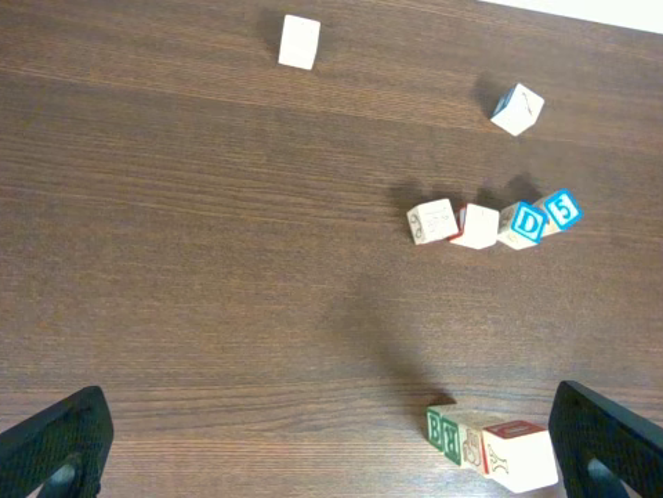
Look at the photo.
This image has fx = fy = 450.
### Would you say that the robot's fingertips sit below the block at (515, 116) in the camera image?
yes

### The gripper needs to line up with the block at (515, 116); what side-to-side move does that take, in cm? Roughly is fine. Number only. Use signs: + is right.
17

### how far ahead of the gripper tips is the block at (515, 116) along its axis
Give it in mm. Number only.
363

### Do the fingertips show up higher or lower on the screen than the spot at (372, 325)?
lower

